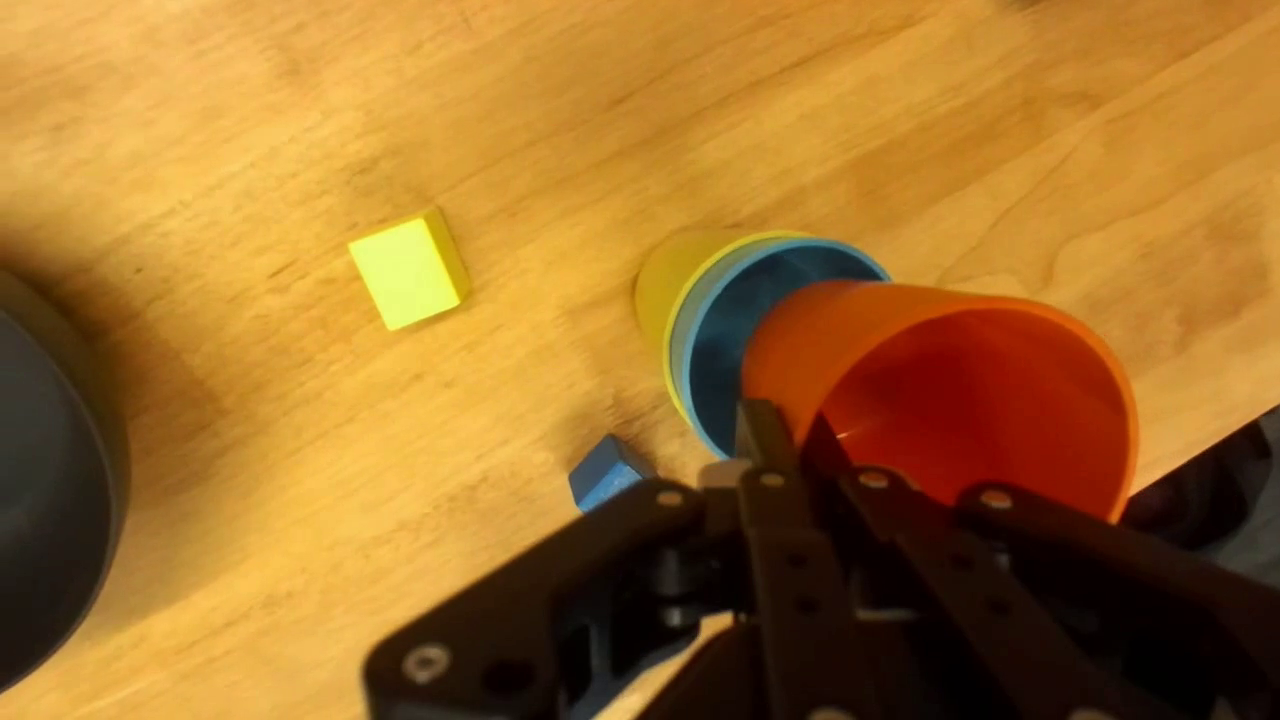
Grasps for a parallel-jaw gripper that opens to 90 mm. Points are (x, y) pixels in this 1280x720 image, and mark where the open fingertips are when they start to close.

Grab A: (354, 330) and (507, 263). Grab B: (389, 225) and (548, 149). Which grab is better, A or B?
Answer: A

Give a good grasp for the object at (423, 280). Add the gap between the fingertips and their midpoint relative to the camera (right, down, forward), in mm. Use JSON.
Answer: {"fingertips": [[346, 287], [481, 236]], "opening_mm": 54, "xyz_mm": [-88, -40, 284]}

